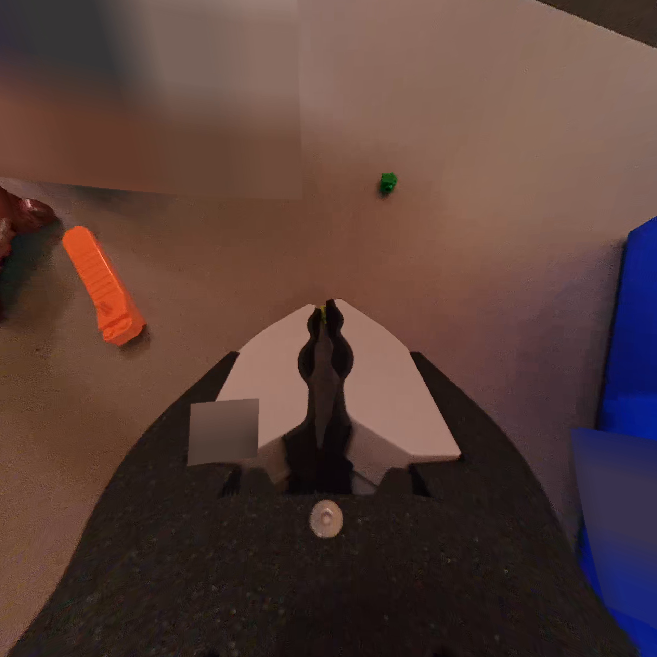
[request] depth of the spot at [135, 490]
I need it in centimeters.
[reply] 5.7
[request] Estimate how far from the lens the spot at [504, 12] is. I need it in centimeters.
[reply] 17.2
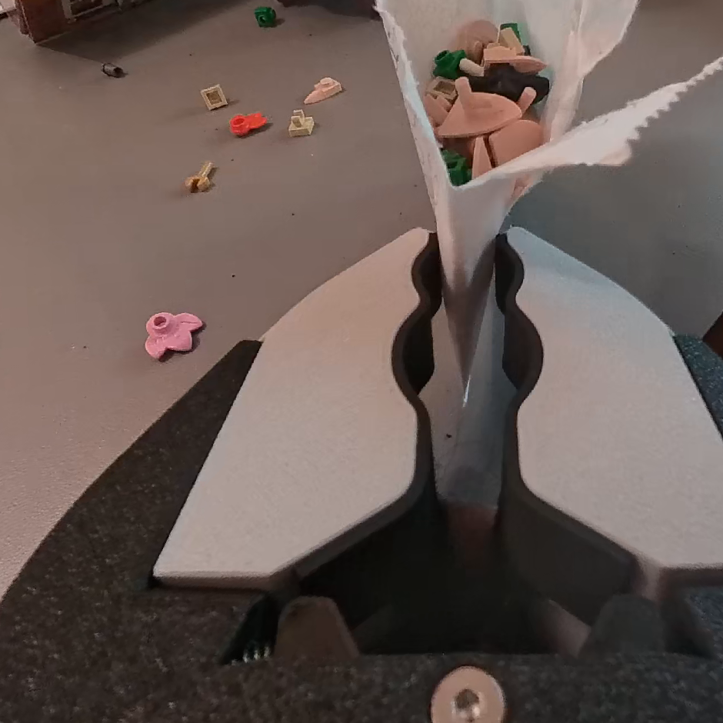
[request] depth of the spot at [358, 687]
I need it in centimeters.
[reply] 5.6
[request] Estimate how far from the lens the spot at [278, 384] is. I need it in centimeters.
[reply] 9.2
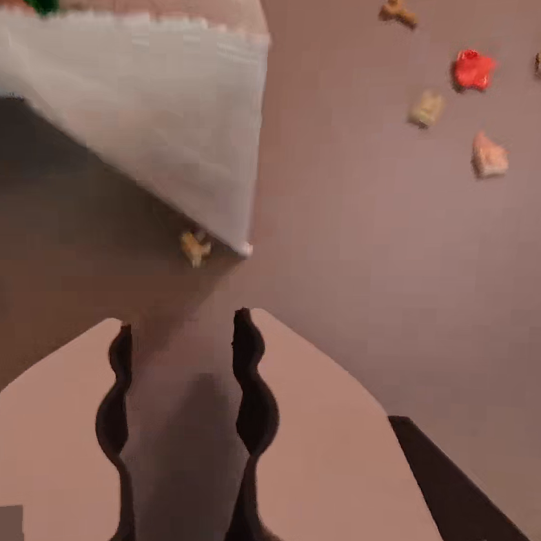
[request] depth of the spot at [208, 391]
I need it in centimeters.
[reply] 15.3
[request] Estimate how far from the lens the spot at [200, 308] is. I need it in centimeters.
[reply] 16.3
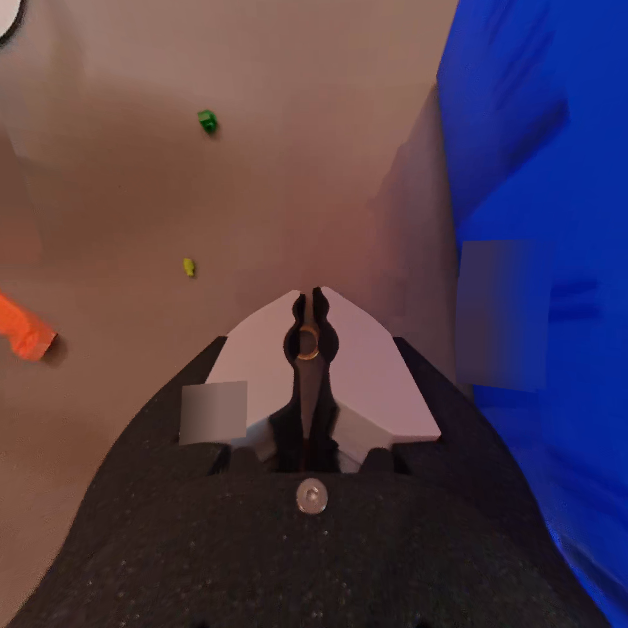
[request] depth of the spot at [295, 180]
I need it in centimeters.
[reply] 15.0
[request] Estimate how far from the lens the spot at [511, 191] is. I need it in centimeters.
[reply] 8.6
